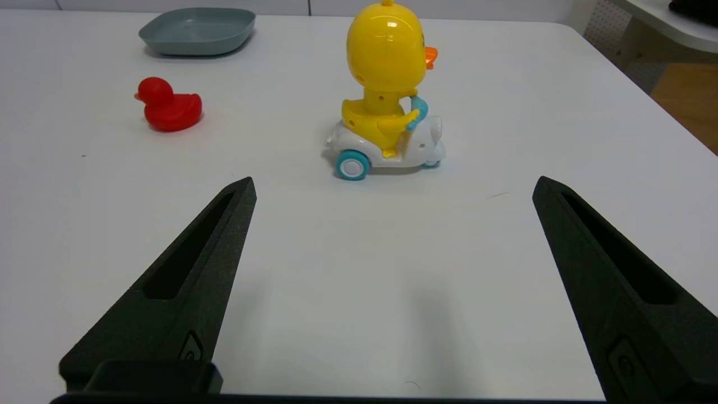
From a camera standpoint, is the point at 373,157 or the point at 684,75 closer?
the point at 373,157

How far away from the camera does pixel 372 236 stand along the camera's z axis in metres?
0.241

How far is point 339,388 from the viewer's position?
171 mm

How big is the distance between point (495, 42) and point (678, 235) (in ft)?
1.156

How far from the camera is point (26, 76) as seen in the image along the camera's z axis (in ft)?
1.349

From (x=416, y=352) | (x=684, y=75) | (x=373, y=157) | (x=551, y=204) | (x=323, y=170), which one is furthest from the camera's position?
(x=684, y=75)

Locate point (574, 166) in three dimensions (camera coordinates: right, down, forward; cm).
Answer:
(17.5, -3.1, 29.8)

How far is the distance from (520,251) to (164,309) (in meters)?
0.214

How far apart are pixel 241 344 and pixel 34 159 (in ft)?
0.857

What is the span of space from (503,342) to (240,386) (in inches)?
5.23

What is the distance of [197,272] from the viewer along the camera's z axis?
0.260 feet

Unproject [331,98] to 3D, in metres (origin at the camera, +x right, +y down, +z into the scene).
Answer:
(-0.032, -0.110, 0.378)

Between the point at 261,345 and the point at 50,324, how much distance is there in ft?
0.380

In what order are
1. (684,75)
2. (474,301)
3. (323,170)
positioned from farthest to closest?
1. (684,75)
2. (323,170)
3. (474,301)

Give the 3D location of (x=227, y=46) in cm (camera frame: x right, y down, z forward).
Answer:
(-16.7, -19.6, 44.9)

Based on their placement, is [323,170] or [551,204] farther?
[323,170]

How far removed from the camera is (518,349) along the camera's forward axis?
18.5 cm

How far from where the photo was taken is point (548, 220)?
10.8 centimetres

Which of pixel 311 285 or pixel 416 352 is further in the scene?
pixel 311 285

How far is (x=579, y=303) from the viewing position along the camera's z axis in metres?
0.090

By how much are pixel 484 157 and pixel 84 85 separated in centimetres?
43.0

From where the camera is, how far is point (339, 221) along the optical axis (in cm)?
25.0

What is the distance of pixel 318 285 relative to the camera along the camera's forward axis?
8.37 inches
